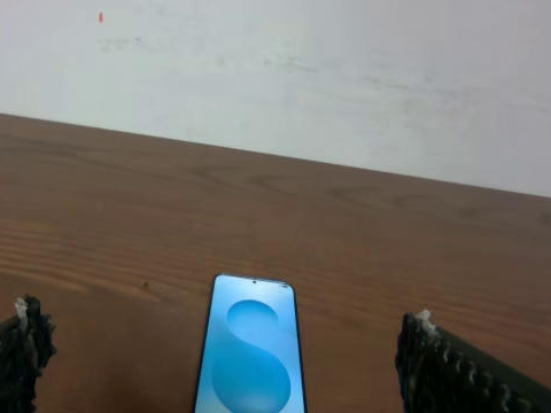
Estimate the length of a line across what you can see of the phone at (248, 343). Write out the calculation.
True size ~ 7.3 cm
Opposite edges: (204, 343), (299, 343)
Size in the image = 299 - 204 = 95 px
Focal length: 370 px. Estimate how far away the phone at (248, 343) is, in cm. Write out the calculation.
Depth = focal length * true size / size in the image = 370 * 7.3 / 95 = 28.4 cm
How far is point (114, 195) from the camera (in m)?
0.445
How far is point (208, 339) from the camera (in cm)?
28.2
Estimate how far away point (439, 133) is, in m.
0.586
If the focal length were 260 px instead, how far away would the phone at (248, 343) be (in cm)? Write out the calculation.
Depth = focal length * true size / size in the image = 260 * 7.3 / 95 = 20.0 cm
